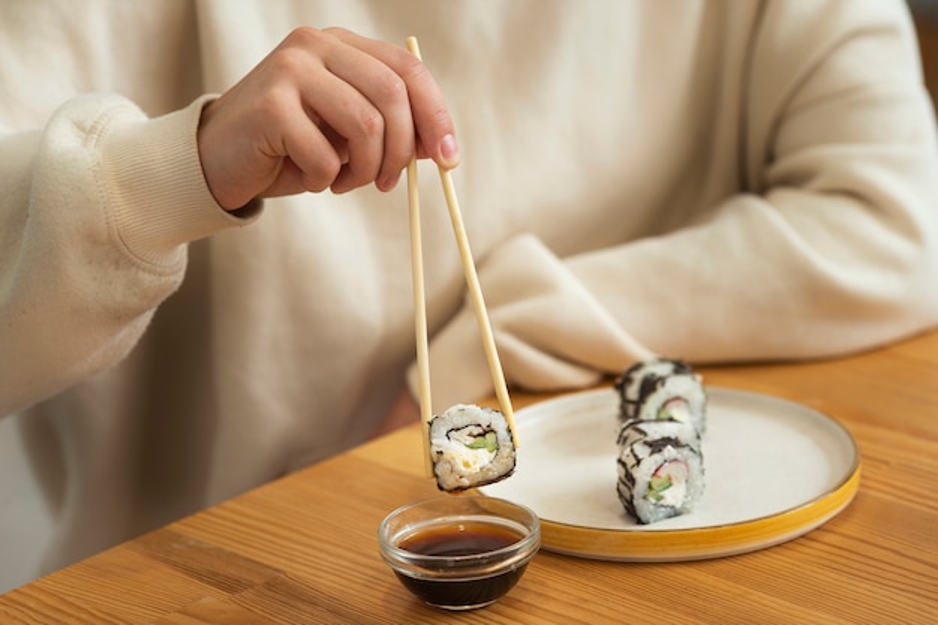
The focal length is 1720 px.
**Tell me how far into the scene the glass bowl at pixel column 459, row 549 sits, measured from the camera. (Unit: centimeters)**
82.2 cm

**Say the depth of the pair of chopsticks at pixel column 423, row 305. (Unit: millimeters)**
838 mm

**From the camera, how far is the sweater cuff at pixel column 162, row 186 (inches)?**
36.0 in

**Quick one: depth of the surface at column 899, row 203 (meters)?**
1.180 m

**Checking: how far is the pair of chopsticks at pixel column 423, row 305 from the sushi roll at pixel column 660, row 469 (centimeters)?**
14.7 cm

